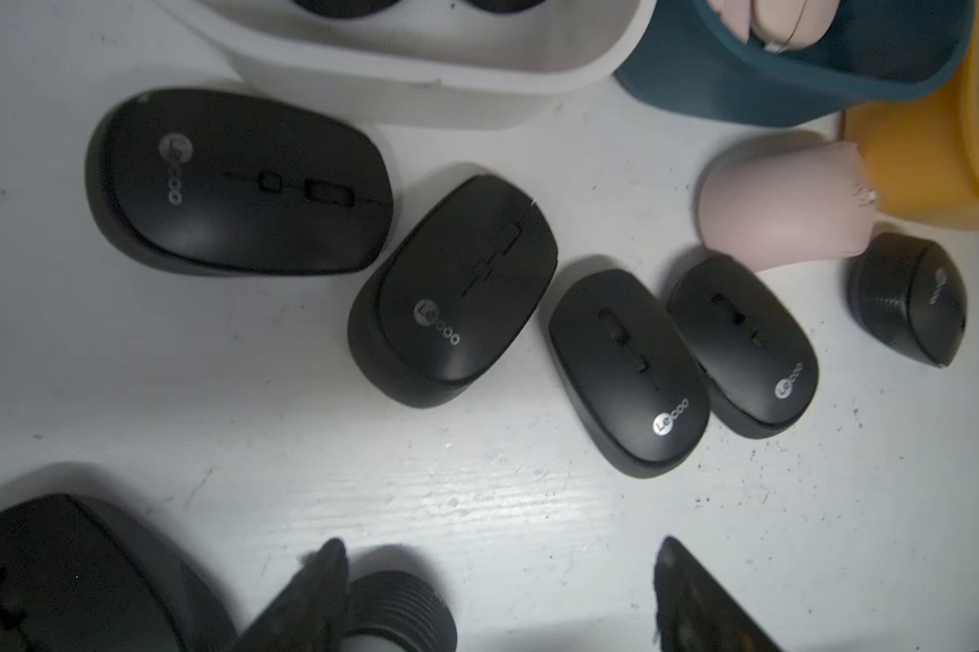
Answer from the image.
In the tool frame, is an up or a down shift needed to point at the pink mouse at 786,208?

Move up.

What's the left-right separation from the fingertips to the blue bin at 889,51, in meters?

0.20 meters to the right.

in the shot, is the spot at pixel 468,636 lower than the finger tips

Yes.

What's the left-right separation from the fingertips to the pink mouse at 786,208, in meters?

0.14 meters to the right.

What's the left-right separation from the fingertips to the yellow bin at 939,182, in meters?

0.23 meters to the right.

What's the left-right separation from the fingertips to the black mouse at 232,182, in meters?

0.09 meters to the left.

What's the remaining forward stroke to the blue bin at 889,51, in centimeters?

18 centimeters along the approach axis.

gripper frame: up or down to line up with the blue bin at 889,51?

It's up in the gripper's frame.

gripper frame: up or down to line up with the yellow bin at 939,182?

Go up.

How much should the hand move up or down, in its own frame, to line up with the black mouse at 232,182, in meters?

Go 0.06 meters up.

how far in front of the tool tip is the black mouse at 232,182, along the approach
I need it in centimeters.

8 centimeters along the approach axis.

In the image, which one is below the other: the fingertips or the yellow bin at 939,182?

In the image, the fingertips are below the yellow bin at 939,182.

